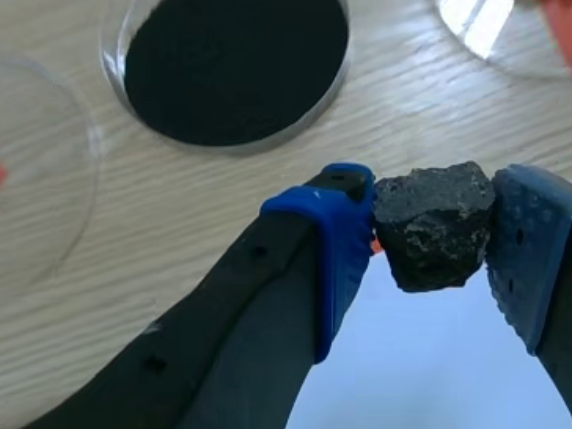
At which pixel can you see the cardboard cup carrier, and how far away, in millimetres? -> not in frame
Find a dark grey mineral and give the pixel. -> 436,223
